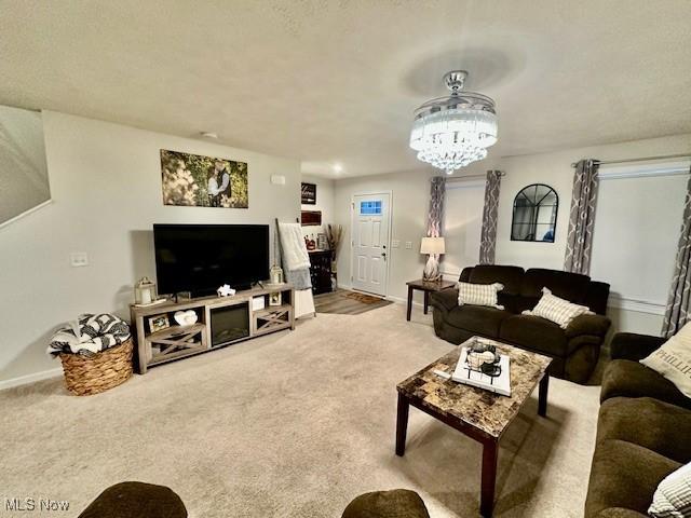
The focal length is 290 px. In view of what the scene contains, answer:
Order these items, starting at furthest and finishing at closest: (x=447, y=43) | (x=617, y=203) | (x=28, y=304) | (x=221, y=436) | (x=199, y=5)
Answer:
(x=617, y=203) → (x=28, y=304) → (x=221, y=436) → (x=447, y=43) → (x=199, y=5)

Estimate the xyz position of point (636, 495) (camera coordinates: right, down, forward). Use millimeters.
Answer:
(1088, 886, 1076)

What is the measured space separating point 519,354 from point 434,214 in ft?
9.45

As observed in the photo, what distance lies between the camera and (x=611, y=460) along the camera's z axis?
4.11ft

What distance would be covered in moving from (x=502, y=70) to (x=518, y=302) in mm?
2692

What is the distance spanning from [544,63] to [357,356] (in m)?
2.87

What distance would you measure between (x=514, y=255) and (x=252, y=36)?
3.99m

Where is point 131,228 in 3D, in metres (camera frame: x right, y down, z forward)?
(-2.27, -0.33, 3.05)

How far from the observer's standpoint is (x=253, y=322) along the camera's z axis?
141 inches

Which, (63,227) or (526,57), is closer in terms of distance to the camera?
(526,57)

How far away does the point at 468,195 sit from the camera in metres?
4.50

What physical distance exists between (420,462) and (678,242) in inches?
136

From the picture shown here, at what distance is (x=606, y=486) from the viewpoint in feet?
3.74

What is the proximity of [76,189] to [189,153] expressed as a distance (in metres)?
1.13

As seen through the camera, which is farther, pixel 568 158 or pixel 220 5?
pixel 568 158

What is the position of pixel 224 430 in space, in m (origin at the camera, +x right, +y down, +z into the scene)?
(-0.86, 1.21, 2.03)

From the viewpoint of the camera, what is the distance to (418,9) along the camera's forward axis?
1292mm

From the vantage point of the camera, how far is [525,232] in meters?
3.94

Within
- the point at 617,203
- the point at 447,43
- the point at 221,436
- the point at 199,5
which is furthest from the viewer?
the point at 617,203

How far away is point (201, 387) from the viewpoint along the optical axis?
2549 millimetres

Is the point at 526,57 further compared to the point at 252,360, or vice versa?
the point at 252,360

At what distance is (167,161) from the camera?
3229mm

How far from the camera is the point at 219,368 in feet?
9.48
